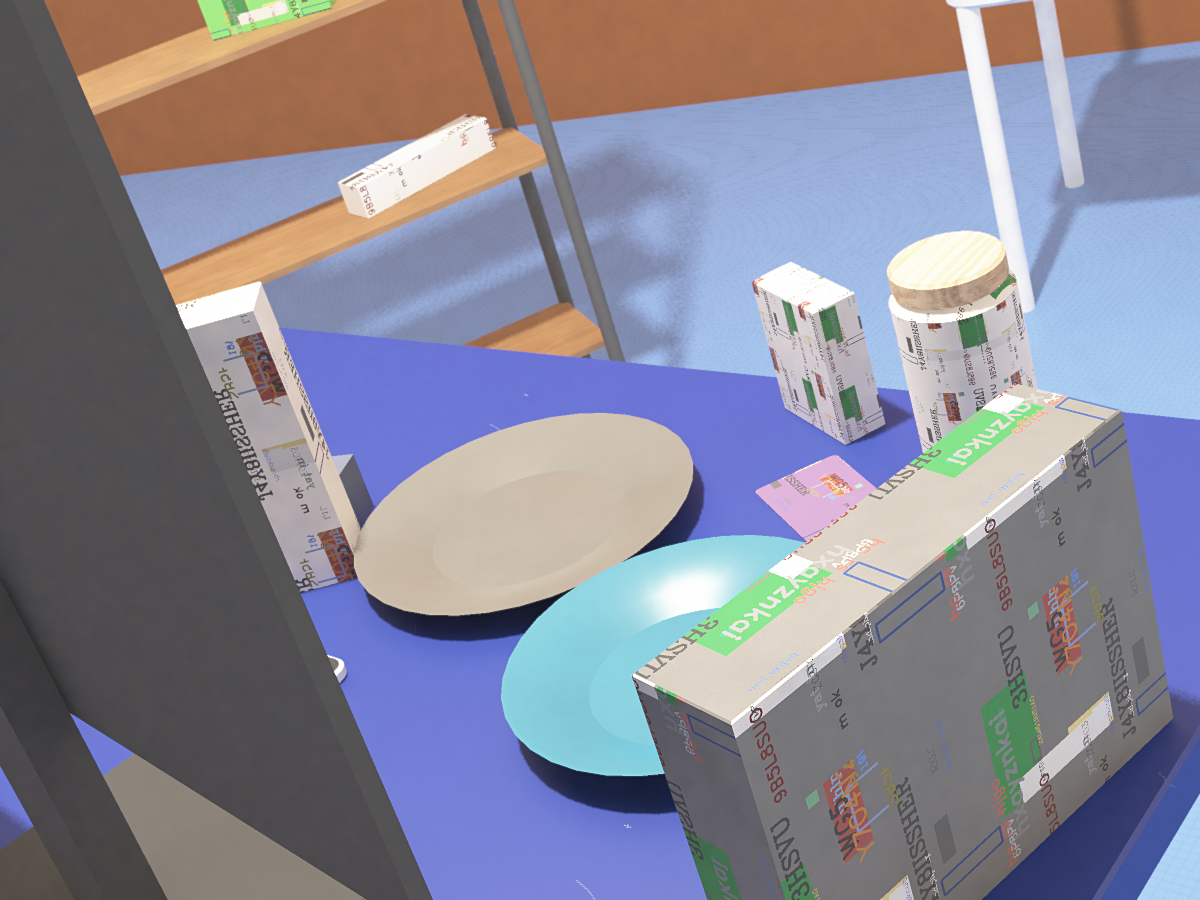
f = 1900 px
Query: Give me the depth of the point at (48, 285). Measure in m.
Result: 0.588 m
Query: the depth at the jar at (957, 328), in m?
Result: 0.965 m
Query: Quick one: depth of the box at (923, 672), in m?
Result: 0.722 m
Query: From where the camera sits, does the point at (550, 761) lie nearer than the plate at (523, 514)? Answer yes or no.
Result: yes
